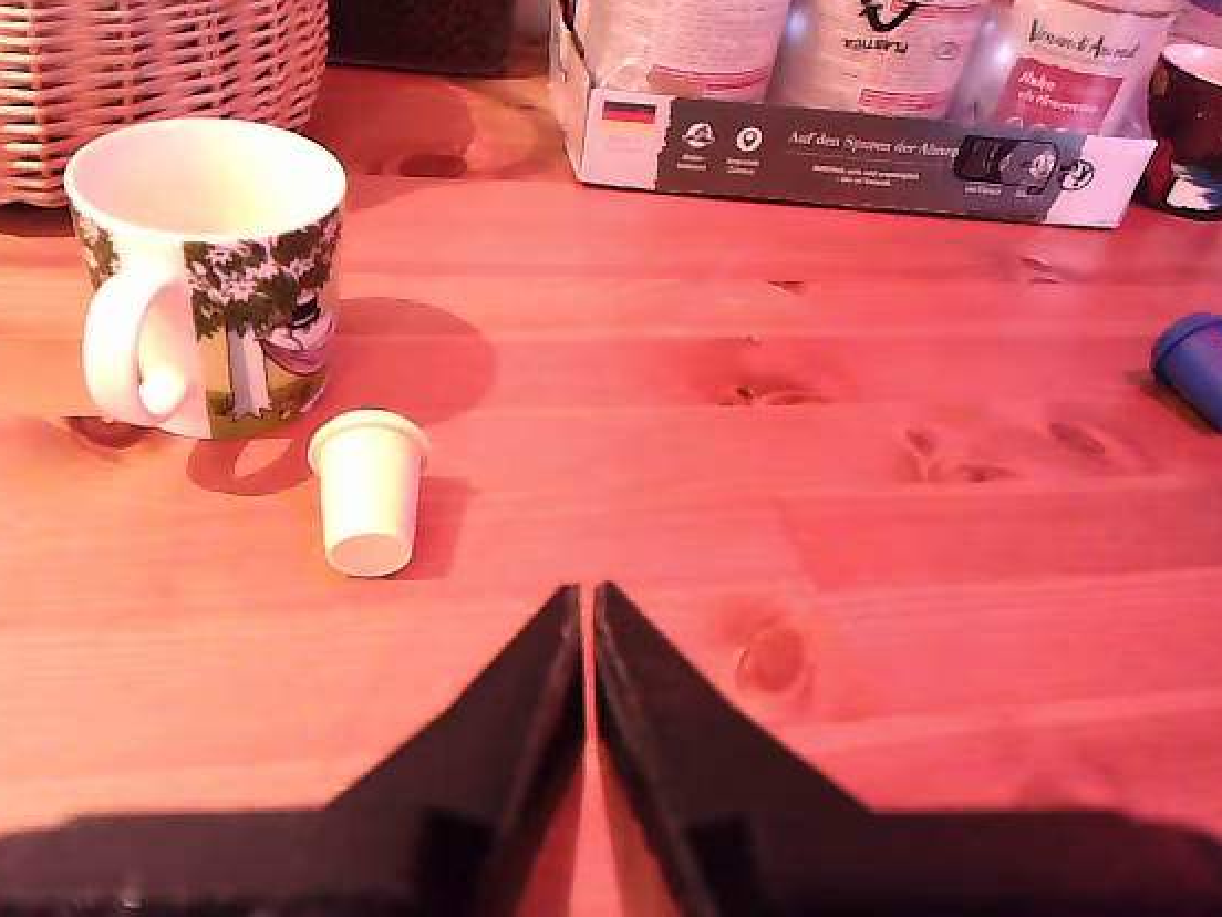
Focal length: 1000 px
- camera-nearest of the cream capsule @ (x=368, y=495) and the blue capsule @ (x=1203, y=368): The cream capsule
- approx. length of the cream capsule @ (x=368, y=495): 49 mm
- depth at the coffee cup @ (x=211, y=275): 287 mm
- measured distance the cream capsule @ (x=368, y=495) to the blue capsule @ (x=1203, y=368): 351 mm
